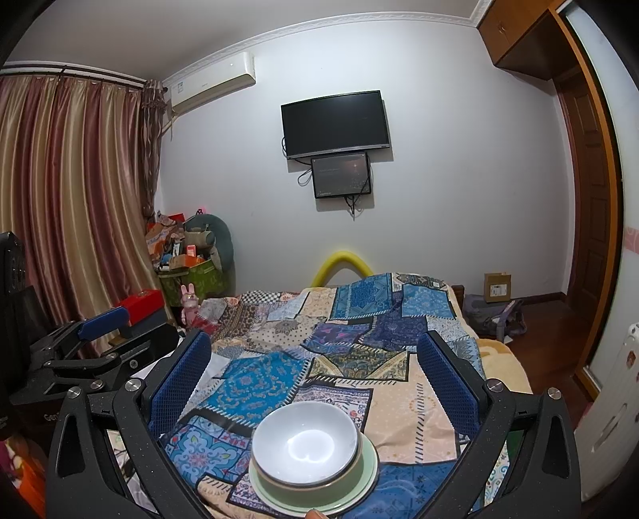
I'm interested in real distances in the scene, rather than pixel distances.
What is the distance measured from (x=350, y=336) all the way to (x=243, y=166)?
5.334 feet

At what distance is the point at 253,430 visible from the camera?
15.46 inches

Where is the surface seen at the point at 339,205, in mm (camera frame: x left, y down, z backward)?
(-194, -430, -1721)

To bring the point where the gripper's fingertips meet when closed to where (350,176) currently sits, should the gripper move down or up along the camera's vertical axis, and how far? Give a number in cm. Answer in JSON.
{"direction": "up", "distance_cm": 63.6}

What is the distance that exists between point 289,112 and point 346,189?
0.716 metres

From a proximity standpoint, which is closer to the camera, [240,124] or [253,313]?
[253,313]

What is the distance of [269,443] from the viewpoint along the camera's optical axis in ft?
0.941

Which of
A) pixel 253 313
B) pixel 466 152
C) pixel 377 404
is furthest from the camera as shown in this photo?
pixel 466 152

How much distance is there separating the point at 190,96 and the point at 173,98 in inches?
9.15

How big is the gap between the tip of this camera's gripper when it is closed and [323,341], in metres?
0.598

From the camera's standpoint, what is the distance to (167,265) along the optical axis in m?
1.662

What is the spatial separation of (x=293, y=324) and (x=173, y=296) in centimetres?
128.6

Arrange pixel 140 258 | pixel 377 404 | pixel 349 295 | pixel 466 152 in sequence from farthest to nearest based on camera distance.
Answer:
pixel 140 258 → pixel 466 152 → pixel 349 295 → pixel 377 404

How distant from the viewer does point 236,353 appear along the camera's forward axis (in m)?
0.887

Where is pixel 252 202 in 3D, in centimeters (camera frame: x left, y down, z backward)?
(46.7, -49.3, -186.5)

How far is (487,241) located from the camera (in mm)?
1512

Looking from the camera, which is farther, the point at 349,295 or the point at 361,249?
the point at 361,249

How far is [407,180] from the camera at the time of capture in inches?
61.23

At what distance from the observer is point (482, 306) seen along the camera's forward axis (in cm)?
136.7

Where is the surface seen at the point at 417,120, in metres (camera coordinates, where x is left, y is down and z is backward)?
(-0.743, -1.022, -1.415)

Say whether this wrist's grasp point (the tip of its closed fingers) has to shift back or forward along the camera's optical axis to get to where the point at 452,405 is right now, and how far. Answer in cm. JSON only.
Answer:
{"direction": "back", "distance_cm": 5.0}

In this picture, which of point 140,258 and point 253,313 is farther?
point 140,258

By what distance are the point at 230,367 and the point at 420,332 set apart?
0.572 metres

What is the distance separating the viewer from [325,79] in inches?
57.96

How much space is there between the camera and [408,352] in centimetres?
52.8

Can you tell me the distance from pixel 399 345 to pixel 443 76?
1893mm

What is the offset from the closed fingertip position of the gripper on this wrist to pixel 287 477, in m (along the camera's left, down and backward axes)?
(0.033, 0.242, -0.105)
